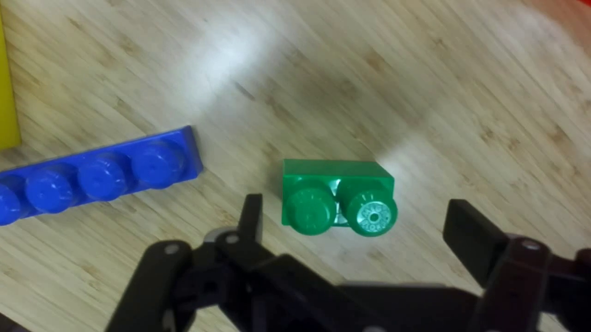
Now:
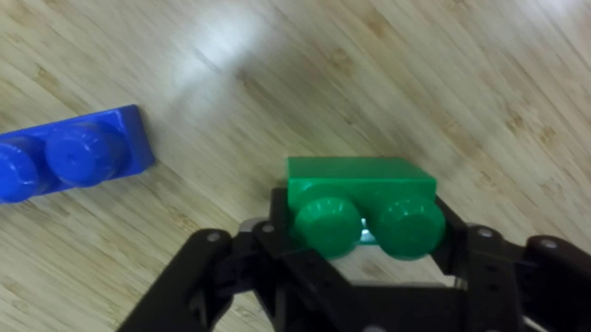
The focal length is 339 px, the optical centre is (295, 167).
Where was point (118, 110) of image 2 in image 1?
[179, 131]
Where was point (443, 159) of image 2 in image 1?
[430, 164]
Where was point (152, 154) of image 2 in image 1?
[201, 163]
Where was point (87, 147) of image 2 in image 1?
[163, 160]
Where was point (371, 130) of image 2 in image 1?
[372, 142]
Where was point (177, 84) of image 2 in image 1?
[221, 109]
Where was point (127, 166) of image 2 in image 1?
[186, 173]
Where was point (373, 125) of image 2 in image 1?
[373, 138]
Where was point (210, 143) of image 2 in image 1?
[246, 154]
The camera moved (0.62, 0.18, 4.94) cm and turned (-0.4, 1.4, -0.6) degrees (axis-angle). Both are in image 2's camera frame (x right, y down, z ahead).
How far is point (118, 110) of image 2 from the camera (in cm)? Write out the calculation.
Same point in image 1: (179, 131)
Lens distortion: small
With the camera's turn undone = (179, 131) rotated by (0.4, -1.4, 0.6) degrees = (170, 127)
Shift in x = 170 - 118 = 52 px
Pixels from centre = 170 - 295 = -125 px
Depth = (focal length * move right - pixels from centre * move ahead) / shift = (339 * 0.62 - (-125) * 4.94) / 52 = (210.18 - (-617.5)) / 52 = 827.68 / 52 = 15.9 cm
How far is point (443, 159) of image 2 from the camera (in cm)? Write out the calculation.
Same point in image 1: (430, 164)
Lens distortion: small
With the camera's turn undone = (430, 164) rotated by (0.4, -1.4, 0.6) degrees = (421, 163)
Shift in x = 421 - 443 = -22 px
Pixels from centre = 421 - 295 = 126 px
Depth = (focal length * move right - pixels from centre * move ahead) / shift = (339 * 0.62 - 126 * 4.94) / (-22) = (210.18 - 622.44) / (-22) = -412.26 / (-22) = 18.7 cm
